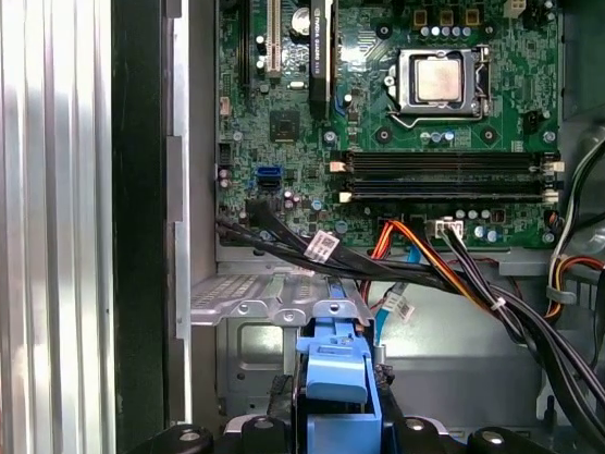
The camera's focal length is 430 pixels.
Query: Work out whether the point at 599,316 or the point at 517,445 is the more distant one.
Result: the point at 599,316
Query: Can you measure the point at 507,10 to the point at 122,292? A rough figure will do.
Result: 309 millimeters
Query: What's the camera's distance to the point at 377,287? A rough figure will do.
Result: 281 millimeters
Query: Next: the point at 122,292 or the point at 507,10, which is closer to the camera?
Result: the point at 122,292
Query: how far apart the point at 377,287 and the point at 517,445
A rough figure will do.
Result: 180 millimeters
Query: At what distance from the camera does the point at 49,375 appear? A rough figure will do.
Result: 338 millimeters
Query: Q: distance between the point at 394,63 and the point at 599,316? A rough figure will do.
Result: 208 millimeters
